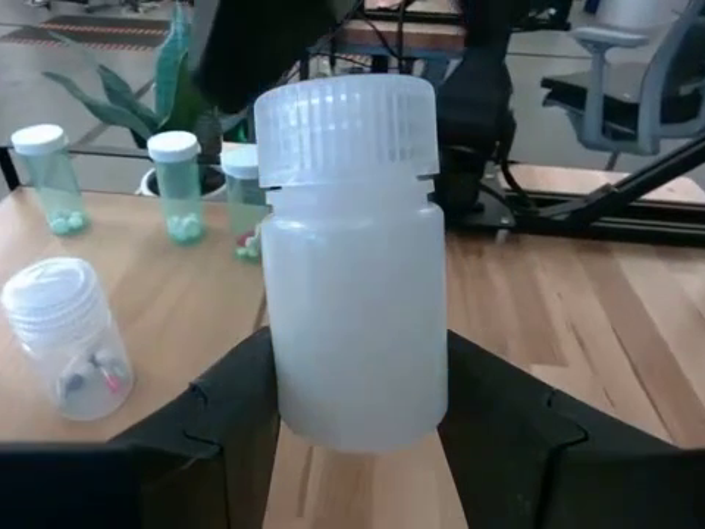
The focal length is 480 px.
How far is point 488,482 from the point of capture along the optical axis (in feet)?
0.258

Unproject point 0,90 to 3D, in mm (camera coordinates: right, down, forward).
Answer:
(-2435, -1207, 3113)

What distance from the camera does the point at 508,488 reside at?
7.3 cm

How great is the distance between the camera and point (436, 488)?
32.6cm

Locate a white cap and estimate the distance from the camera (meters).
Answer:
[50,294], 0.178 meters

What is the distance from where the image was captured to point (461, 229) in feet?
1.877

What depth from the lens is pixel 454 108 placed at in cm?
50.7

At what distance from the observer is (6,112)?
2.850 metres

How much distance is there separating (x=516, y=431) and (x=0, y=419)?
0.201 metres

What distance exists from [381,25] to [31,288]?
1.508 meters

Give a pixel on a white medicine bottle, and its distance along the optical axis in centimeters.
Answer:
(353, 265), 8.2 centimeters

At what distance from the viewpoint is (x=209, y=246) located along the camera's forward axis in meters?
0.279

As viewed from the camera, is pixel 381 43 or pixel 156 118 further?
pixel 381 43

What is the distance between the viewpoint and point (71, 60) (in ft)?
11.897

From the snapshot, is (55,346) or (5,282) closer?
(55,346)

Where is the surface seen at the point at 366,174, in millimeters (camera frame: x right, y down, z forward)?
(2, -15, 82)

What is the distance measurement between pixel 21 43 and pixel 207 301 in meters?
5.030

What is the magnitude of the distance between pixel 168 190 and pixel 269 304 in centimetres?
20.1

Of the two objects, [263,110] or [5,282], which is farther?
[5,282]
